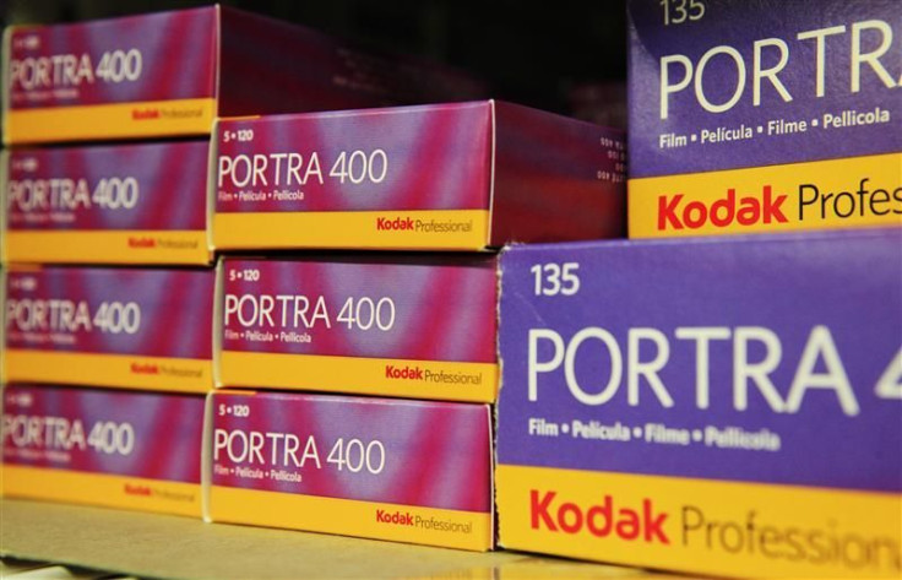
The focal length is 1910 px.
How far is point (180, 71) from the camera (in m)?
0.46
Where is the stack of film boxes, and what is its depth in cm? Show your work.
Location: (381, 310)
Opposite edges: (286, 524), (477, 101)
Span in the image = sqrt((477 - 286)**2 + (524 - 101)**2) = 464 px
Real span ~ 10.3 cm
Depth = focal length * real span / span in the image = 1910 * 10.3 / 464 = 42.4 cm
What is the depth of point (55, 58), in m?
0.49
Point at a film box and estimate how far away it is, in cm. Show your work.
Location: (416, 178)
Opposite edges: (210, 182), (621, 174)
Span in the image = sqrt((621 - 210)**2 + (182 - 174)**2) = 411 px
Real span ~ 9.2 cm
Depth = focal length * real span / span in the image = 1910 * 9.2 / 411 = 42.8 cm
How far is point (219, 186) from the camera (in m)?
0.45
